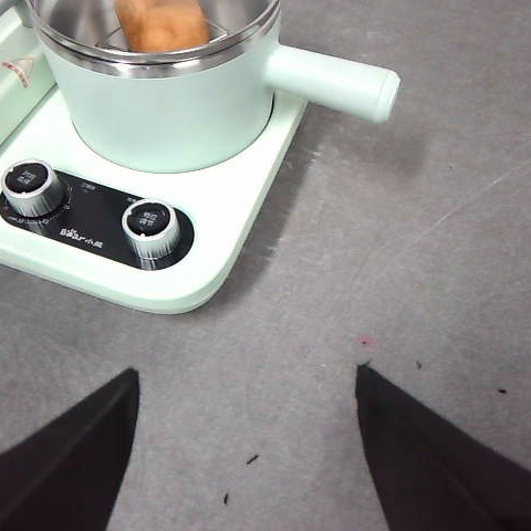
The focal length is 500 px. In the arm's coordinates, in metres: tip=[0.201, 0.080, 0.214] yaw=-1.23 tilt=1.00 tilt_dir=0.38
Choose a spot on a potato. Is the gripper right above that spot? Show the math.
Potato: pixel (160, 22)
Spot straight below the gripper: (265, 521)
Error right in the image ~ -0.055 m
Error up in the image ~ 0.251 m
Image right, in the arm's axes = (cos(yaw), sin(yaw)) = (cos(-1.23), sin(-1.23)) = (0.334, -0.942)
Image up, in the arm's axes = (-sin(yaw), cos(yaw)) = (0.942, 0.334)
Move = error right * image right + error up * image up = -0.055 * (0.334, -0.942) + 0.251 * (0.942, 0.334) = (0.218, 0.136) m
Goal = tip + move = (0.201, 0.080) + (0.218, 0.136) = (0.419, 0.216) m
Distance to move = sqrt(0.218**2 + 0.136**2) = 0.257 m
Lined up (within 0.02 m)? 0.257 >= 0.02, so no
